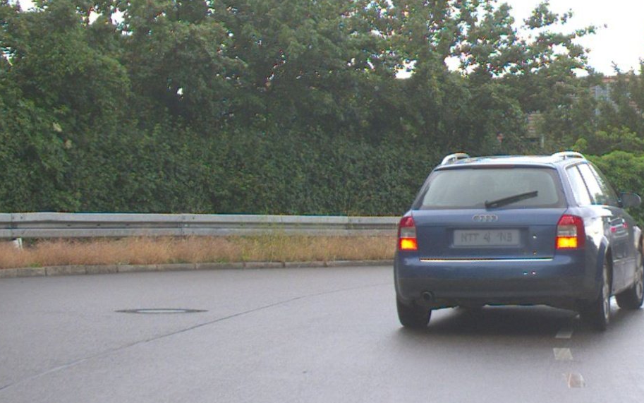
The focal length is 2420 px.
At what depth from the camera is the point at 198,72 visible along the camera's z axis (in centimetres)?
3843

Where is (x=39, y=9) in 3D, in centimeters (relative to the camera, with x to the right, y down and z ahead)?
(-421, -284, 3633)

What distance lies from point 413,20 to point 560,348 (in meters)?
27.4

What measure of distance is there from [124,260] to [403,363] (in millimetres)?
15319

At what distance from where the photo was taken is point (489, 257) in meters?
18.7

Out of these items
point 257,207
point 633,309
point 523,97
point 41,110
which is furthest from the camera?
point 523,97

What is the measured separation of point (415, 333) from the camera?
19.1 meters

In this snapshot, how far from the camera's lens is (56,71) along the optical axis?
35.9 metres

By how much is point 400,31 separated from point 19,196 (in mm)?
8379

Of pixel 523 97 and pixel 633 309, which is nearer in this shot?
pixel 633 309

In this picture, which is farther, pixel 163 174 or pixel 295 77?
pixel 295 77

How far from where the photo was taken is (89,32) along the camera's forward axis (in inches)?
1413

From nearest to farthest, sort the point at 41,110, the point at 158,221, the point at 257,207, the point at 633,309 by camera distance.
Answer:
the point at 633,309 → the point at 158,221 → the point at 41,110 → the point at 257,207

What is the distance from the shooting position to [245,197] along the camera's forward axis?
38.7m

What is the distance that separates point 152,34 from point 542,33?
25.3 feet

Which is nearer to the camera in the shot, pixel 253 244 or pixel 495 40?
pixel 253 244

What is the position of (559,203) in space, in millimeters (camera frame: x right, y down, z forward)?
(1842, 19, 18749)

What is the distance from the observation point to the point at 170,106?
40212 mm

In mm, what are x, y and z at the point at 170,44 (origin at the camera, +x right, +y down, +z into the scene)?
(-2521, -2595, 40332)

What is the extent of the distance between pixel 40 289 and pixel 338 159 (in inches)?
605

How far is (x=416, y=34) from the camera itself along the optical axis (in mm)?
39819

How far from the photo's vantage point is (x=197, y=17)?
3783 centimetres

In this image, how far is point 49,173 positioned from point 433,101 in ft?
29.5
